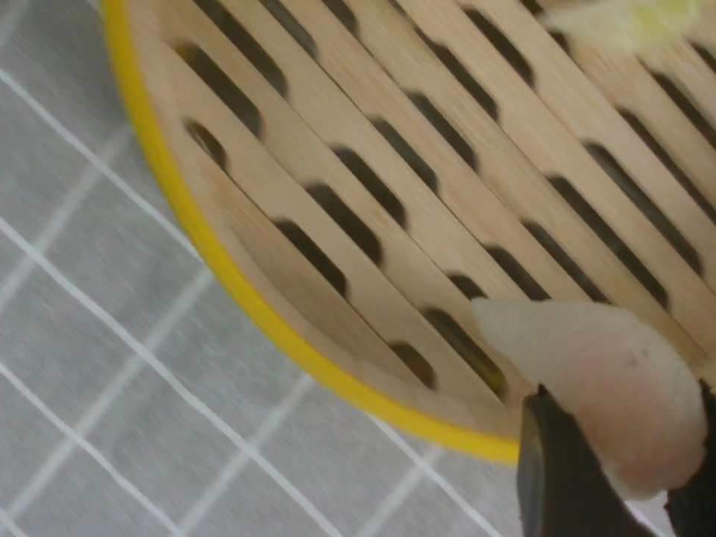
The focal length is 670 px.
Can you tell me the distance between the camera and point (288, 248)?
0.20 m

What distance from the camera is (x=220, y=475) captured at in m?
0.24

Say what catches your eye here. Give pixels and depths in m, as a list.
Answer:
- pink dumpling [594, 373]: 0.110 m

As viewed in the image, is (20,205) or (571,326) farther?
(20,205)

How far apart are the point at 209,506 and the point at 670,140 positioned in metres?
0.20

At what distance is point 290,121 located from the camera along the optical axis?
0.20 meters

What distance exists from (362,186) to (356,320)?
0.04 meters

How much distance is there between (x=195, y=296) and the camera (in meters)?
0.24

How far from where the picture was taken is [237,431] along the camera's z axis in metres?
0.24

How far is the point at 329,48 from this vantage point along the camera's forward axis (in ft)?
0.66

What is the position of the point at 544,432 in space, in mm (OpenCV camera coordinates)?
(27, 23, 97)

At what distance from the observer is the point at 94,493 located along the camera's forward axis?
24.3cm

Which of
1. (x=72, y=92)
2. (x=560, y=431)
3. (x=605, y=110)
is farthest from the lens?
(x=72, y=92)

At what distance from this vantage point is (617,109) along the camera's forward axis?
204 millimetres

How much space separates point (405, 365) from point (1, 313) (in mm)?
145

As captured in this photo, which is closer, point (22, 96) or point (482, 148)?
point (482, 148)

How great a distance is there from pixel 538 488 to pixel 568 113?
0.14 meters

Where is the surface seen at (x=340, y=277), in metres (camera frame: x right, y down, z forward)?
(-0.005, 0.003, 0.206)
